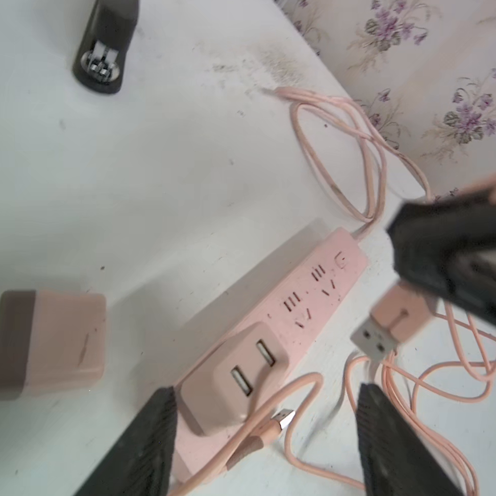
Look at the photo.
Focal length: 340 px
### Sliding the plug at 49,328 straight sideways in the image until it meets the power strip at 298,306, which direction would it travel: left or right?
right

### To make the black stapler at 100,57's bounding box enclose the power strip at 298,306 as well, do you extend it on the right or left side?
right

### A gripper starting at the camera moves straight at a fixed speed. Which of the black stapler at 100,57 or the plug at 49,328 takes more time to reach?
the black stapler

